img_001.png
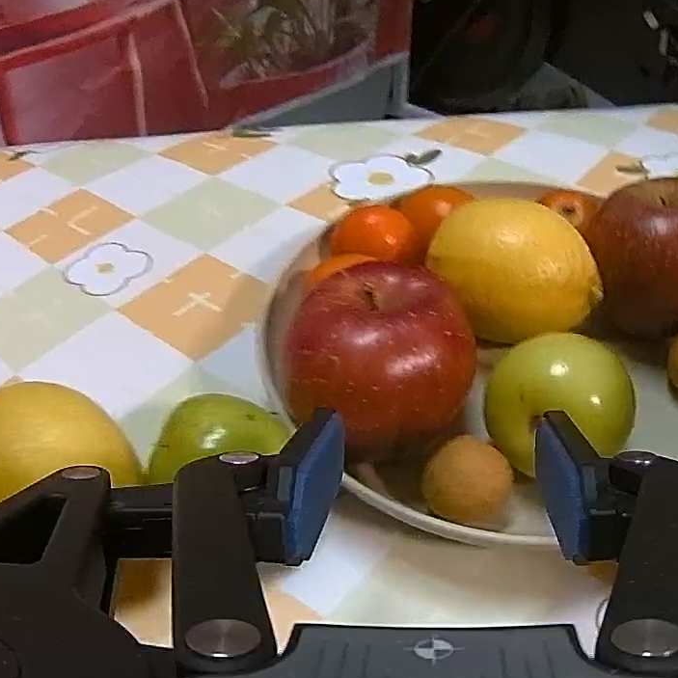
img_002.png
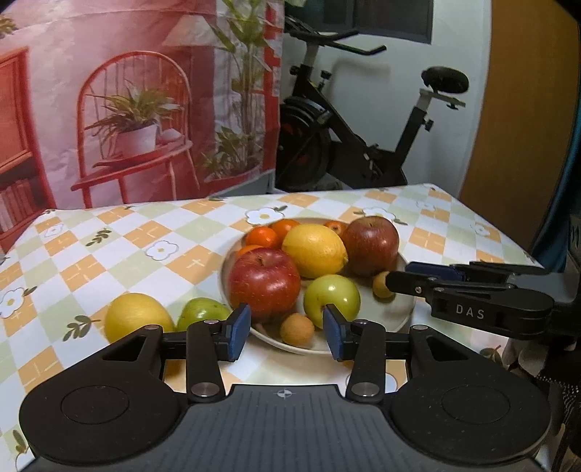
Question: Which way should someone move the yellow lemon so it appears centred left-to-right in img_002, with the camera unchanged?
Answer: right

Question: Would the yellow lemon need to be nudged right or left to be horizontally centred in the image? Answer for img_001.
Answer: right

